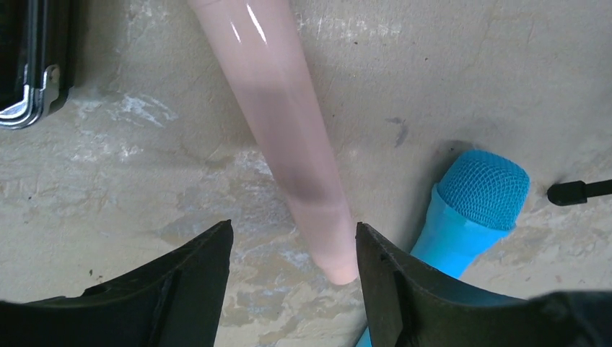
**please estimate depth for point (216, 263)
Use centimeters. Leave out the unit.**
12

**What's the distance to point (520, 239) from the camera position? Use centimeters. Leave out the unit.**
25

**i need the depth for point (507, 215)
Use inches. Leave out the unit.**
7

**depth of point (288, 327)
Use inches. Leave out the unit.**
10

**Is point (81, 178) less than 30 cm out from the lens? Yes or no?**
yes

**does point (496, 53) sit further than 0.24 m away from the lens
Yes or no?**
no

